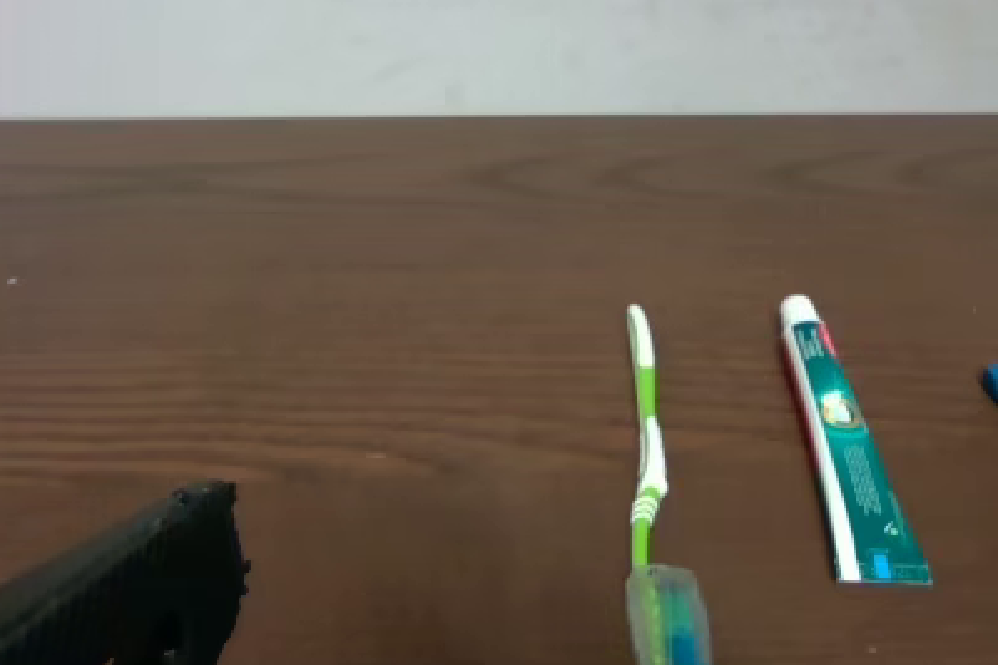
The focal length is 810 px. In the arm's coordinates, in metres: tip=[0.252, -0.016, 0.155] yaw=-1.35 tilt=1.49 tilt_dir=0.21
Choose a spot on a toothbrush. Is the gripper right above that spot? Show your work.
Toothbrush: pixel (668, 618)
Going straight down, the gripper lands: below the picture
Gap right in the picture ≈ 0.026 m
Gap up in the picture ≈ 0.090 m
Picture right, in the arm's axes = (cos(yaw), sin(yaw)) = (cos(-1.35), sin(-1.35)) = (0.219, -0.976)
Picture up, in the arm's axes = (-sin(yaw), cos(yaw)) = (0.976, 0.219)
Move = gap right × picture right + gap up × picture up = 0.026 × (0.219, -0.976) + 0.090 × (0.976, 0.219) = (0.094, -0.006) m
Target = tip + move = (0.252, -0.016) + (0.094, -0.006) = (0.346, -0.022) m
Distance to move = √(0.094² + (-0.006)²) = 0.094 m
Lined up (within 0.02 m)? 0.094 ≥ 0.02, so no
